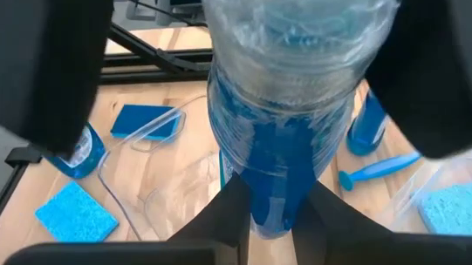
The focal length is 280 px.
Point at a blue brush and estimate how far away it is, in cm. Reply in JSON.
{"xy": [378, 167], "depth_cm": 37.7}
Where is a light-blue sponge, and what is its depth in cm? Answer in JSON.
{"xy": [464, 207], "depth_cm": 34.2}
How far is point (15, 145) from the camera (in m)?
0.501
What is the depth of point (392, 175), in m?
0.389
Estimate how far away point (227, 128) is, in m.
0.080
